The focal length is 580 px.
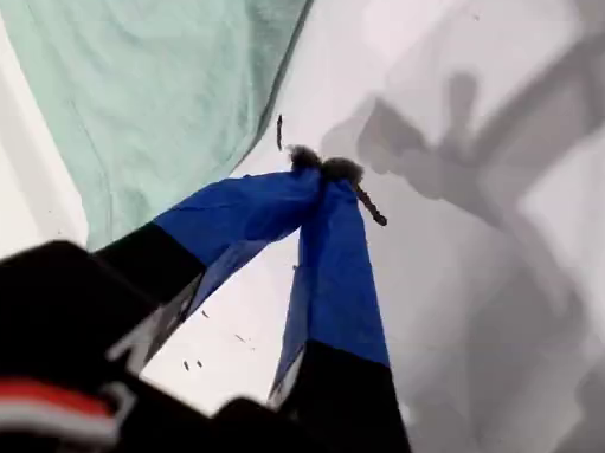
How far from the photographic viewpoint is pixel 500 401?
16.9 cm

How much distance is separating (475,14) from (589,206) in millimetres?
59

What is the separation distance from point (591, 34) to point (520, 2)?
0.020m

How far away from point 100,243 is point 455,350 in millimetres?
194

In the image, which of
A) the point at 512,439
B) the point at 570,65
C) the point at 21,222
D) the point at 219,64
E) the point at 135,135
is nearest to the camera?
the point at 570,65

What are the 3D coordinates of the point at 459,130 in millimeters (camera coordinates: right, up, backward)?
(45, 27, -164)

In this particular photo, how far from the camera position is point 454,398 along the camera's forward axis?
179mm

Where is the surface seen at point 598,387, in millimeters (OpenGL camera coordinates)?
(77, -42, -150)

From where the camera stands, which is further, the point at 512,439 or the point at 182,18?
the point at 182,18

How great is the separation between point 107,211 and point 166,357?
0.254 ft

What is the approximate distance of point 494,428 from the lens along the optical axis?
0.171 metres

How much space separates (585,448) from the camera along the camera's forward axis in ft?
0.507

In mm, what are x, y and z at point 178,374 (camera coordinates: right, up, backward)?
(-59, -70, -275)

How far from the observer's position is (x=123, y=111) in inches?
10.23

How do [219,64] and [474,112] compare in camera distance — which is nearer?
[474,112]

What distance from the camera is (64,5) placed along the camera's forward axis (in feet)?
0.906

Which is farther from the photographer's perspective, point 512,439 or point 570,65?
point 512,439

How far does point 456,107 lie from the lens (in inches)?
6.45

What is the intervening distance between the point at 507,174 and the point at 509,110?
1.7 cm

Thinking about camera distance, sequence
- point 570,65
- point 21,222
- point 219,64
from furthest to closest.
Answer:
point 21,222, point 219,64, point 570,65

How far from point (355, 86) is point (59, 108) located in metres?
0.182

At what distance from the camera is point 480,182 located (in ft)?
0.534

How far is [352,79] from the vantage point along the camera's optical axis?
0.606 ft
